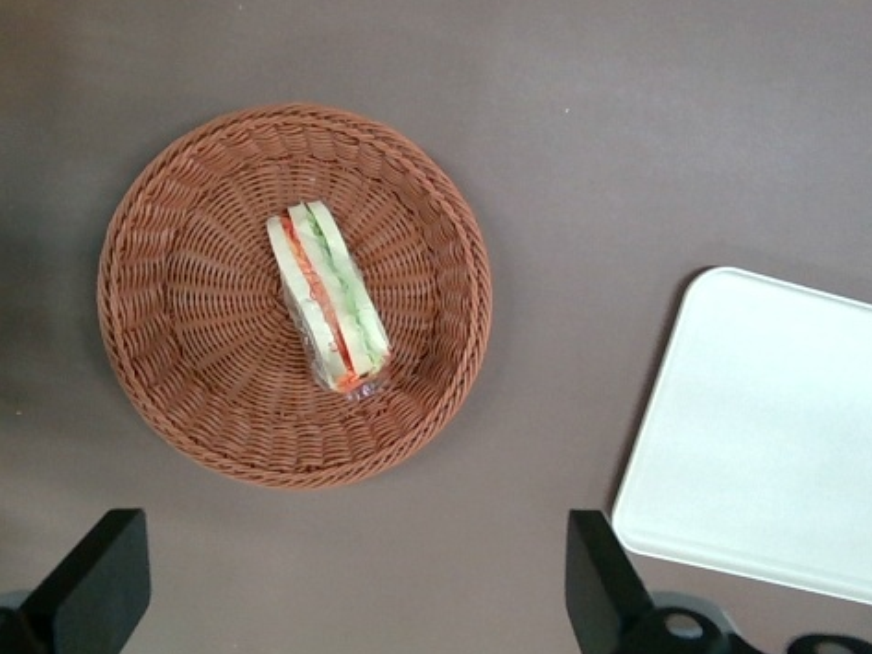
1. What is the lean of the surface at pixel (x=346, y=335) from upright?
~49°
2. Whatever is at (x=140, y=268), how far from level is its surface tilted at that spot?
~57°
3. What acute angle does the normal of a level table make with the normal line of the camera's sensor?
~14°
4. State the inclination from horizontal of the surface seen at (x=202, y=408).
~52°
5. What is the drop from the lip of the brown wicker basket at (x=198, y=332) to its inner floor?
~1.9 inches
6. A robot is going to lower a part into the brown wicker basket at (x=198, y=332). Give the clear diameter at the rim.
~10.5 inches
